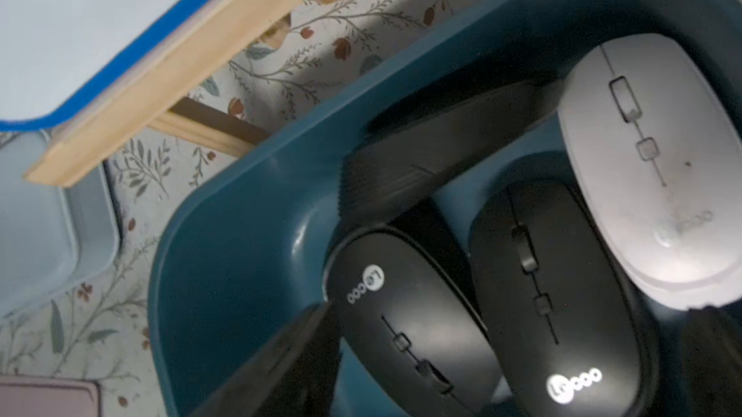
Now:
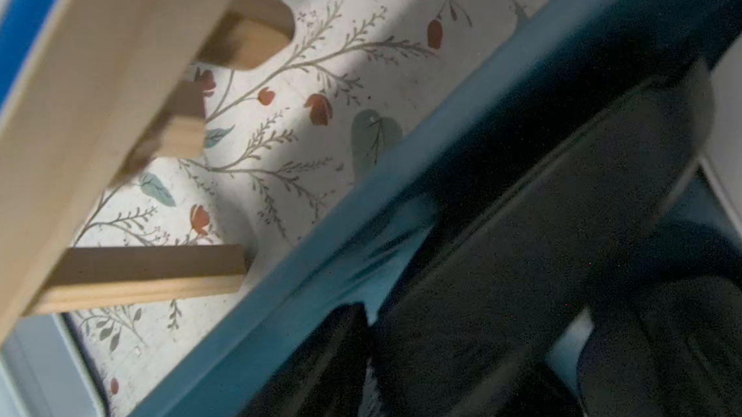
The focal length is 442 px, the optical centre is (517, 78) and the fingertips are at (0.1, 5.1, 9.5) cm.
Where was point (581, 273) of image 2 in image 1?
[469, 152]
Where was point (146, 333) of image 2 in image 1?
[170, 186]
